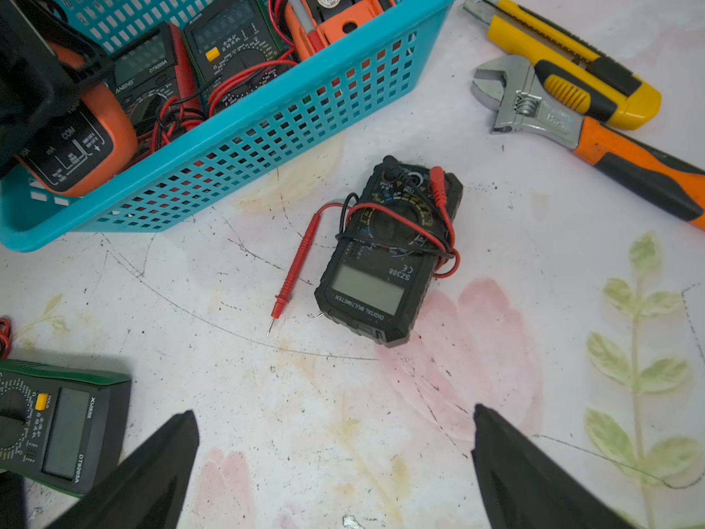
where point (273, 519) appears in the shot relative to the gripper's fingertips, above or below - below
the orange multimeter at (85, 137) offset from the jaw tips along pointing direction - 15 cm
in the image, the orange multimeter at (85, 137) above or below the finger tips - above
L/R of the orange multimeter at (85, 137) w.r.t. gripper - left
